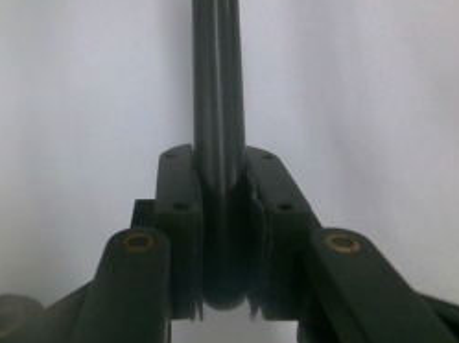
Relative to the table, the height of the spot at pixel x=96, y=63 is 0.0 cm.
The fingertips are 3.6 cm off the table.
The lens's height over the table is 14.6 cm.
